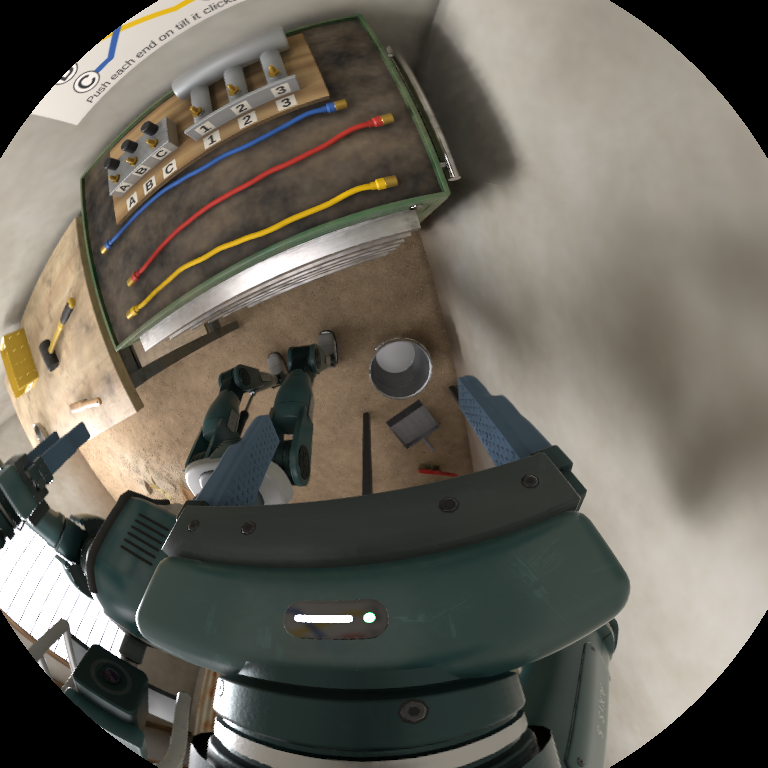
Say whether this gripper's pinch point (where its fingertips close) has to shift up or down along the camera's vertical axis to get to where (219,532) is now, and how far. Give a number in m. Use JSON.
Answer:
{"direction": "down", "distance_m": 0.024}

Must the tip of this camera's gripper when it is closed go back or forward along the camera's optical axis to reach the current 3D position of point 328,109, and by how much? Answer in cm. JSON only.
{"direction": "forward", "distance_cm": 8.5}

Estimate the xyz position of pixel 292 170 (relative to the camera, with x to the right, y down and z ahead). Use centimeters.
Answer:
(-13.2, -30.8, 28.6)

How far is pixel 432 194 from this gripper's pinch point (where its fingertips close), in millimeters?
331

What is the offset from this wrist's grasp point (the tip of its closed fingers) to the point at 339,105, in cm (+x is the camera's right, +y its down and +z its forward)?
(-5.3, -41.9, 8.2)

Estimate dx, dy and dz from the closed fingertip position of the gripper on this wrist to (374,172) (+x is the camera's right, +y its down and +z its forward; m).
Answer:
(-0.002, -0.315, 0.146)

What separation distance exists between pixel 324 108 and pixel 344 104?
30 mm

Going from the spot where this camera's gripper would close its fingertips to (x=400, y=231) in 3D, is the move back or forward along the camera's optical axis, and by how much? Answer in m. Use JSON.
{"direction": "forward", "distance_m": 0.212}

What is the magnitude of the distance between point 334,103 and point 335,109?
1.1cm

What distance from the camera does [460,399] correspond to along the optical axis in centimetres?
14.7

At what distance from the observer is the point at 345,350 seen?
138.8 cm

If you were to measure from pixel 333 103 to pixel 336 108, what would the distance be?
1.0 centimetres

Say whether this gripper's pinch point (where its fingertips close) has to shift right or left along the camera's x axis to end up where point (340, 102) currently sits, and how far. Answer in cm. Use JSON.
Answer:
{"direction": "left", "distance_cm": 5.1}

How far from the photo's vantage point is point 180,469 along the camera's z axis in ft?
5.458

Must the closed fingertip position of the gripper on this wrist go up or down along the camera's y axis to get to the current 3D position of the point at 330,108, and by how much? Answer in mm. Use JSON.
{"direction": "up", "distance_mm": 414}

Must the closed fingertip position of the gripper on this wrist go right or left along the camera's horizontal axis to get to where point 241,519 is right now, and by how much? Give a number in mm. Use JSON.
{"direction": "left", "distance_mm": 27}

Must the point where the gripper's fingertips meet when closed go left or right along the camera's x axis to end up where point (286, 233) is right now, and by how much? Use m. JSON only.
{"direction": "left", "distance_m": 0.128}

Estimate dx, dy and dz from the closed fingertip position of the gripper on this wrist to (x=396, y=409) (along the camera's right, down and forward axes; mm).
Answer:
(84, 131, 1392)

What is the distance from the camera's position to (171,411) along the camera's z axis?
57.46 inches

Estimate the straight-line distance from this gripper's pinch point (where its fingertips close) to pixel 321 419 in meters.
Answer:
1.447
